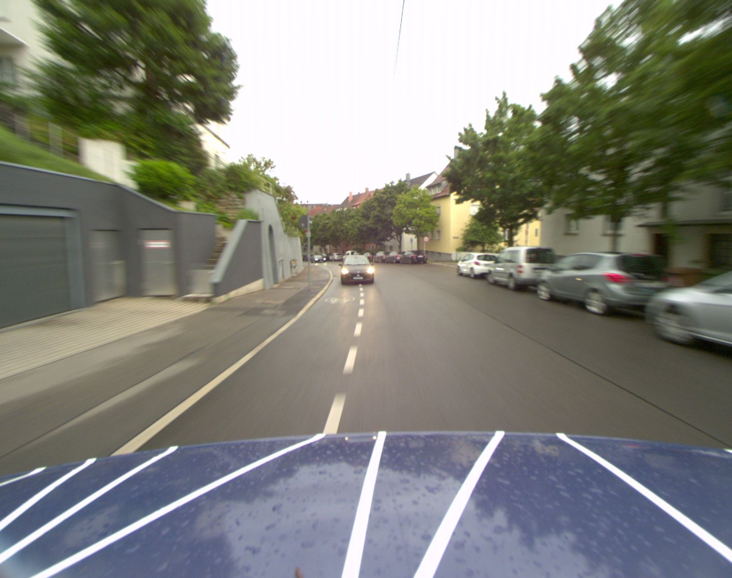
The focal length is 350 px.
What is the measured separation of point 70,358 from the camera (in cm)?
586

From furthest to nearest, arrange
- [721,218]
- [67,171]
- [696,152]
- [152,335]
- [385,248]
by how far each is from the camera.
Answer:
[385,248] → [721,218] → [67,171] → [696,152] → [152,335]

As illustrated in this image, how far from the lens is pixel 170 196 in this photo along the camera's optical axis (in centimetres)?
1018

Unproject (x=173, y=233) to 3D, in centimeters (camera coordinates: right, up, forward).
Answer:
(-540, 159, 1000)

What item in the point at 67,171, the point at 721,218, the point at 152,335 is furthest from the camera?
the point at 721,218

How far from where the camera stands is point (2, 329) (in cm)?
727

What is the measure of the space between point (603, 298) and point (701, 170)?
3.64 m

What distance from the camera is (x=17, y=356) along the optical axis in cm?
606

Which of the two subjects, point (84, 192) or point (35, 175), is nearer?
point (35, 175)

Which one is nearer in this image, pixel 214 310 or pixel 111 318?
pixel 111 318

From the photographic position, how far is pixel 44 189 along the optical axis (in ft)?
25.6

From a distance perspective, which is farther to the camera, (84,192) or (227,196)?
(227,196)

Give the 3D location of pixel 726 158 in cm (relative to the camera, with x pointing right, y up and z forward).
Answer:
(796, 287, 705)

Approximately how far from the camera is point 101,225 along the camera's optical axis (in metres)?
9.42

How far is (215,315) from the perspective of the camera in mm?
9382

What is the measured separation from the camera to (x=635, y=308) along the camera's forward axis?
7686 mm

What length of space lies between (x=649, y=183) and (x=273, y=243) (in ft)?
48.3

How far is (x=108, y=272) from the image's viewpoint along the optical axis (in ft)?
32.8

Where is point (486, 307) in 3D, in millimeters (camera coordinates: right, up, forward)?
(3532, -514, 10057)

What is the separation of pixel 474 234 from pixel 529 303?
83.2 feet

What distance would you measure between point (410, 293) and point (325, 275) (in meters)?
11.1

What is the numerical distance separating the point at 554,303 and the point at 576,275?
186 centimetres

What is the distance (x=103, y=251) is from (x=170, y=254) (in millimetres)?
2582
